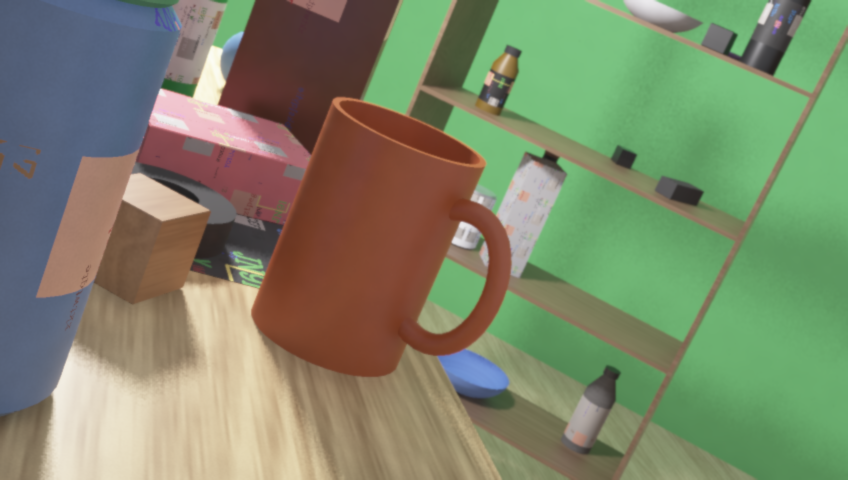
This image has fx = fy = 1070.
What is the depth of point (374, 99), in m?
3.239
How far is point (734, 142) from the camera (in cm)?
287.3
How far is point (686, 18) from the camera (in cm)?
175.3
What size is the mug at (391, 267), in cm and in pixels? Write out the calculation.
True size ≈ 12.1 cm
Endpoints: (350, 374), (444, 133)
Apparent size = √((444 − 350)² + (374 − 133)²) = 259 px
